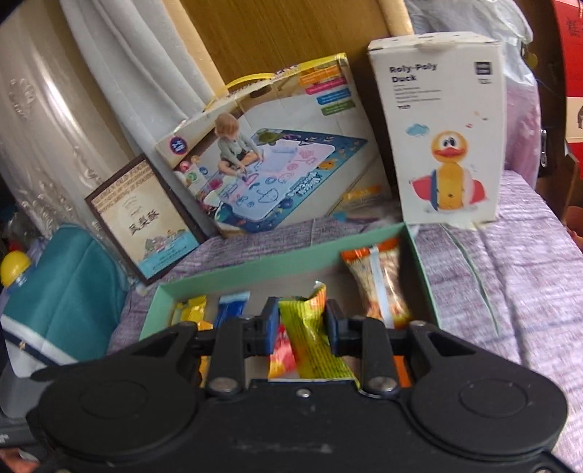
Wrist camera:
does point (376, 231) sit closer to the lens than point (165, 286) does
yes
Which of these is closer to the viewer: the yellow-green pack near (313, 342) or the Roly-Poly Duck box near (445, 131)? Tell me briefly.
Looks like the yellow-green pack.
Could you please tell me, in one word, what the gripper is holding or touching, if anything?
Packet
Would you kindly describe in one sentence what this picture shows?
A black two-fingered gripper is at a yellow-green packet over an open green box of colourful snack packs, with a Roly-Poly Duck box, a larger box picturing a child on a play mat, and a framed picture behind it on a patterned cloth.
